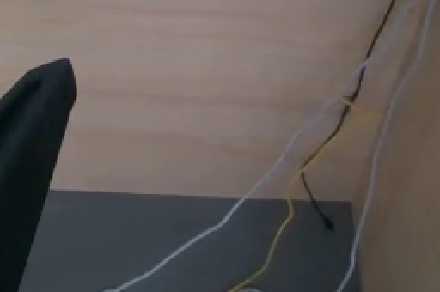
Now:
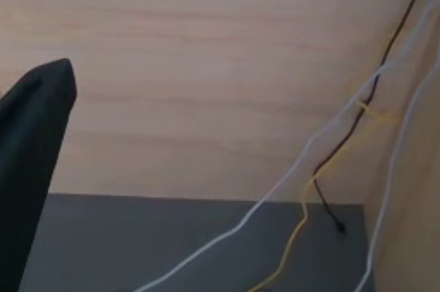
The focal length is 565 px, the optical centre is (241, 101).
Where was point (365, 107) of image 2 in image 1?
[349, 103]
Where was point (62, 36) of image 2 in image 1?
[43, 32]
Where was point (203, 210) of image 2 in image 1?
[191, 206]
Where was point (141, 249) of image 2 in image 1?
[128, 245]
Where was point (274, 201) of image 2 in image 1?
[259, 198]
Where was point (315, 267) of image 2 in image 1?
[301, 263]
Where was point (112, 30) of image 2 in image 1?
[96, 25]
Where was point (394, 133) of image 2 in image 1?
[379, 129]
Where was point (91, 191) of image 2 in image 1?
[80, 187]
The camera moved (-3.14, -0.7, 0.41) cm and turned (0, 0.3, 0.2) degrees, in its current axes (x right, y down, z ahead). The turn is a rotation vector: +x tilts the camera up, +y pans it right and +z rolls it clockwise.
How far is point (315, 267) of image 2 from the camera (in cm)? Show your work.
Same point in image 1: (301, 263)
Lens distortion: small
Without the rotation = (301, 263) rotated by (0, -0.3, -0.2) degrees = (299, 263)
Parallax in x = 299 - 315 = -16 px
Pixels from centre = 299 - 241 = 58 px
Depth = (focal length * move right - pixels from centre * move ahead) / parallax = (565 * (-3.14) - 58 * 0.41) / (-16) = (-1774.1 - 23.78) / (-16) = -1797.88 / (-16) = 112.4 cm
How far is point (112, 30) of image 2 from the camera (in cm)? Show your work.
Same point in image 1: (96, 25)
Lens distortion: small
Without the rotation = (96, 25) rotated by (0, -0.3, -0.2) degrees = (93, 25)
Parallax in x = 93 - 112 = -19 px
Pixels from centre = 93 - 241 = -148 px
Depth = (focal length * move right - pixels from centre * move ahead) / parallax = (565 * (-3.14) - (-148) * 0.41) / (-19) = (-1774.1 - (-60.68)) / (-19) = -1713.42 / (-19) = 90.2 cm
